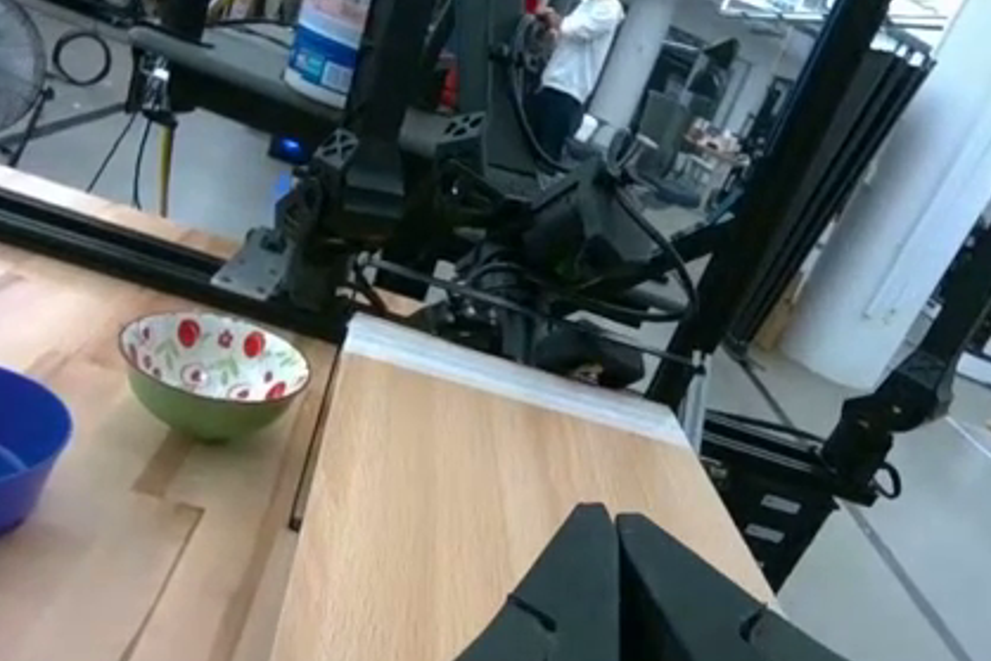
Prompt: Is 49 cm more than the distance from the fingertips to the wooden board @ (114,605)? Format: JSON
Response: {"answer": true}

